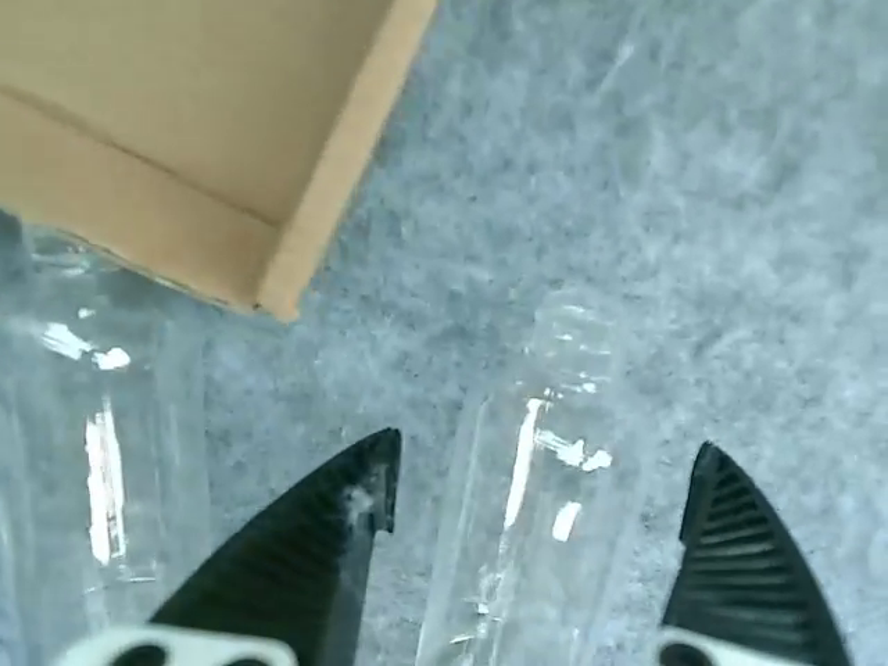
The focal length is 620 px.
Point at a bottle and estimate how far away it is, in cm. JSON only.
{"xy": [541, 509], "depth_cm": 16.0}
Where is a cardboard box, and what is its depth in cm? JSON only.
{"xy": [196, 138], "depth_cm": 12.5}
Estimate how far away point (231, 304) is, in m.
0.098
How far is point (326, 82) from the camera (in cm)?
12.1
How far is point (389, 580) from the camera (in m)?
0.170
